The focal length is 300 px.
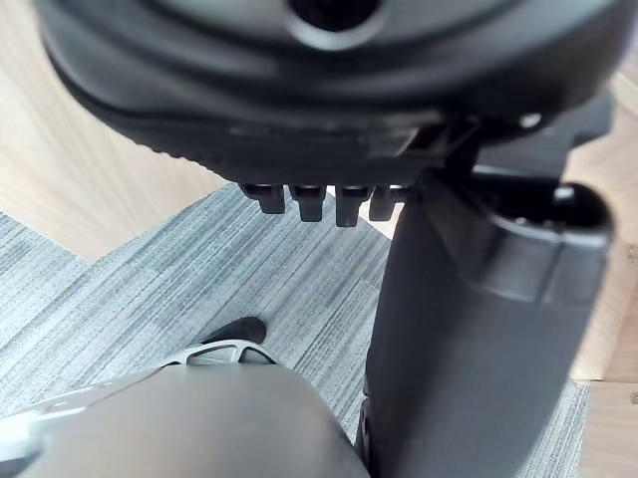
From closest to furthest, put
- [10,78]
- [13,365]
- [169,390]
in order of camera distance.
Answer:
[169,390], [10,78], [13,365]

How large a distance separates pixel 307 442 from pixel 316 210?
9.6cm

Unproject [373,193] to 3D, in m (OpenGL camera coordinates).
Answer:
(0.017, 0.024, -0.117)

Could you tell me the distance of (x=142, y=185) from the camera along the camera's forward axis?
1.412 feet

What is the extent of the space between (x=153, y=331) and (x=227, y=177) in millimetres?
560

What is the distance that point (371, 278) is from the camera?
0.636 m

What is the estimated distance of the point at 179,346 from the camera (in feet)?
1.762

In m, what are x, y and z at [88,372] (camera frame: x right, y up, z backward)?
(-0.411, -0.200, -0.501)

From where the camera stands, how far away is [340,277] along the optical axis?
2.046 ft

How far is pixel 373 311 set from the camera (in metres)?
0.617

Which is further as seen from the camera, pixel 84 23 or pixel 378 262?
pixel 378 262

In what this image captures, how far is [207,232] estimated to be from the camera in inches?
23.42

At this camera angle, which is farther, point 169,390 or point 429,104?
point 169,390

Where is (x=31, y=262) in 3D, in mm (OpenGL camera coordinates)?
(-532, -13, -522)

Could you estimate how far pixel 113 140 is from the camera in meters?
0.340

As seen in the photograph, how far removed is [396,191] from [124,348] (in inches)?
23.41

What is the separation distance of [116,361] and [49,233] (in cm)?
24.9

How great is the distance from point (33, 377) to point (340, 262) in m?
0.565

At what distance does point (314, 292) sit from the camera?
0.605 metres

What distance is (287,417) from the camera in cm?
9.1

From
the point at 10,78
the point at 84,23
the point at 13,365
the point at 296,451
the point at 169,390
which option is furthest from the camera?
the point at 13,365

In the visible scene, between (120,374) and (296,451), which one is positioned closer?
(296,451)

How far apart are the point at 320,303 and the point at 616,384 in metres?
0.593
